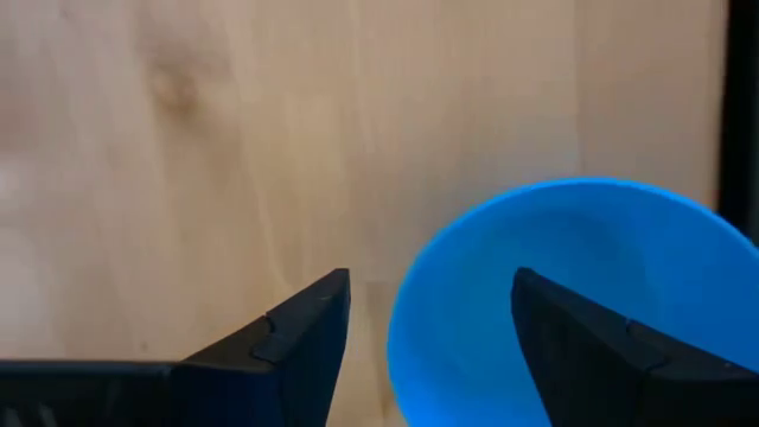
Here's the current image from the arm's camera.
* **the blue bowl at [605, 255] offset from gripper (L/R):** Right 3.1 inches
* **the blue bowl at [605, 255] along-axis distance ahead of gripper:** 1.6 inches
